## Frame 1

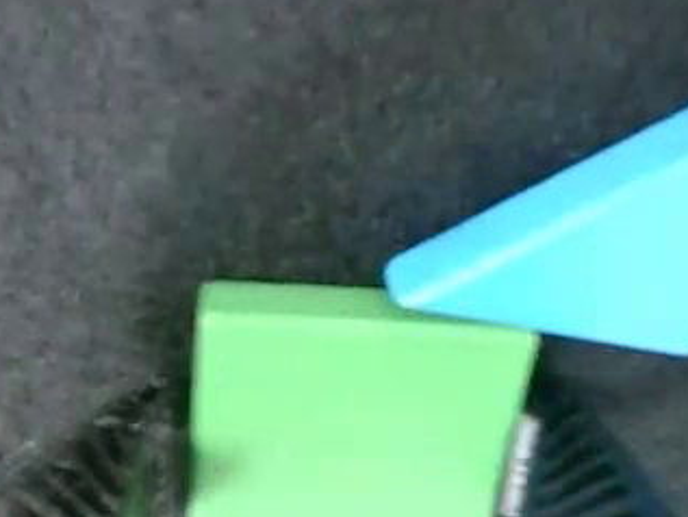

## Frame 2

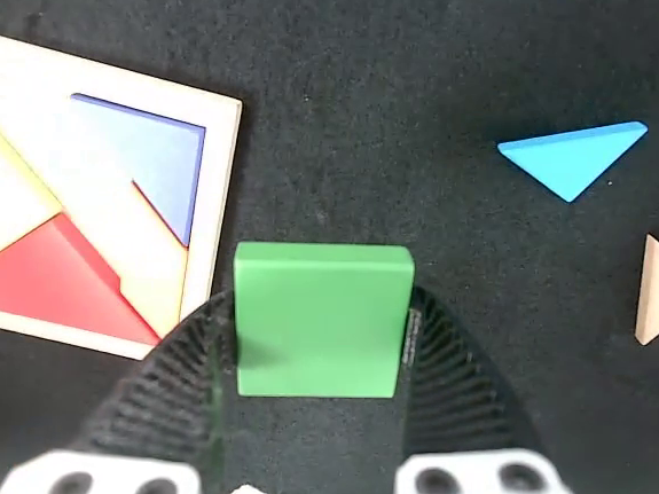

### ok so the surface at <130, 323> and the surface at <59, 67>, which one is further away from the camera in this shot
the surface at <130, 323>

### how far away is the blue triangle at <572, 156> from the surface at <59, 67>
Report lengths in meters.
about 0.182m

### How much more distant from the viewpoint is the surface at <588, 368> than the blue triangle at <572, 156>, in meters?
about 0.047m

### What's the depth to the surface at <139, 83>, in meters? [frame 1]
about 0.104m

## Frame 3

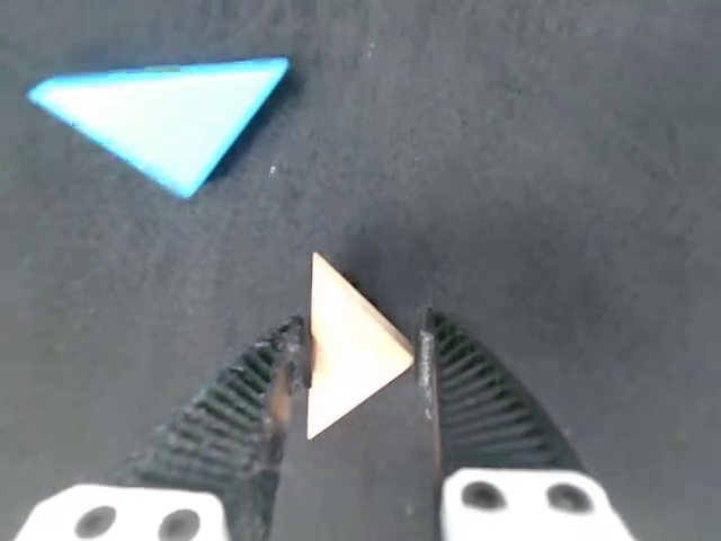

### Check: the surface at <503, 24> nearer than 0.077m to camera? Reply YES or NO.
NO

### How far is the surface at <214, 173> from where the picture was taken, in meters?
about 0.119m

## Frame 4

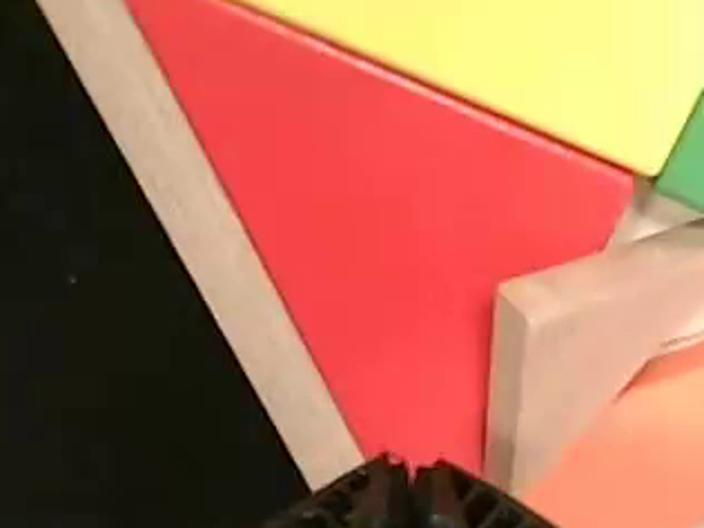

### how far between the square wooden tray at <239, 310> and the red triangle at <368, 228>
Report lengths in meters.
about 0.022m

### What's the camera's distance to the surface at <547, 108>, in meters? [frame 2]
about 0.182m

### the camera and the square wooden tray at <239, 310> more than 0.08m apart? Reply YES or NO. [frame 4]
YES

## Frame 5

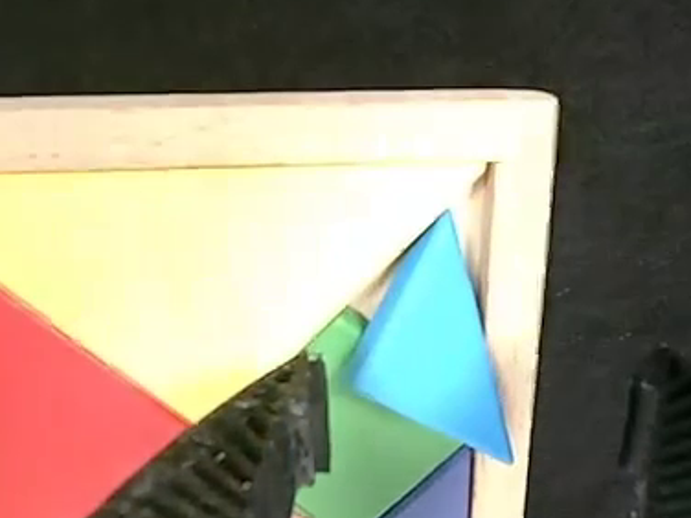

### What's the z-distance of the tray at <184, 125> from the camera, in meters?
about 0.134m

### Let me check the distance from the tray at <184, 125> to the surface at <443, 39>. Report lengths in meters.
about 0.045m

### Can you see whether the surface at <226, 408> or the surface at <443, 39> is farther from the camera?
the surface at <443, 39>

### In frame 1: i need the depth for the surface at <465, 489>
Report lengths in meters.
about 0.123m

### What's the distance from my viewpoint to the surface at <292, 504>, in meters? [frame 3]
about 0.164m

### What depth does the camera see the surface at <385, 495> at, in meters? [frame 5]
about 0.161m

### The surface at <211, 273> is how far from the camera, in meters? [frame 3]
about 0.129m

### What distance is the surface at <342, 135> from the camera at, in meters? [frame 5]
about 0.136m

